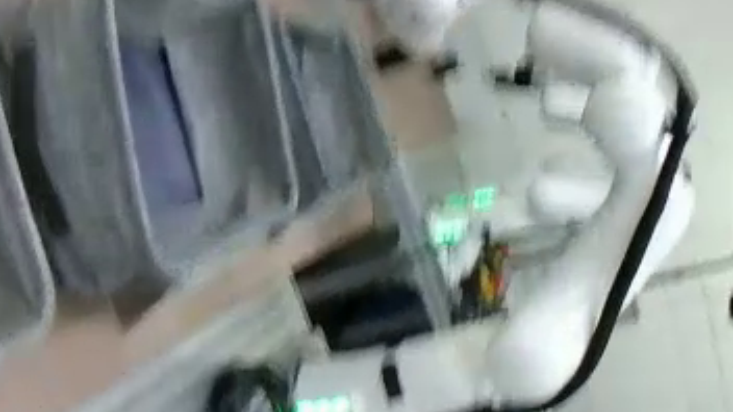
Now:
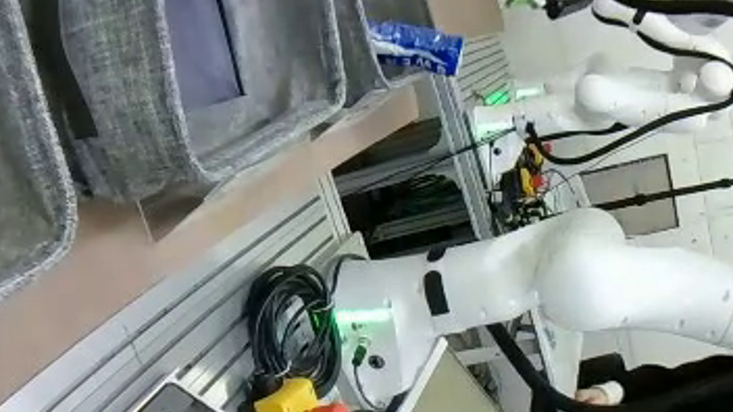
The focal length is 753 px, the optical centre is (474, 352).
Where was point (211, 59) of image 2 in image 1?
[173, 168]
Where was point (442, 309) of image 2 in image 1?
[399, 401]
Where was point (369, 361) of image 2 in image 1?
out of view
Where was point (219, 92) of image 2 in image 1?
[180, 197]
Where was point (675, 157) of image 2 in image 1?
hidden
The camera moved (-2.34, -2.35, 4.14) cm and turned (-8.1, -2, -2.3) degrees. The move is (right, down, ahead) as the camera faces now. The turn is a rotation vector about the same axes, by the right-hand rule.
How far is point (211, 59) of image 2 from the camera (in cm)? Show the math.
Match in image 1: (173, 168)
Lens distortion: too large to triangulate
Estimated depth ≈ 55.0 cm
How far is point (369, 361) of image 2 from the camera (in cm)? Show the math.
Match in image 1: out of view, so can't triangulate
Estimated depth ≈ 101.7 cm
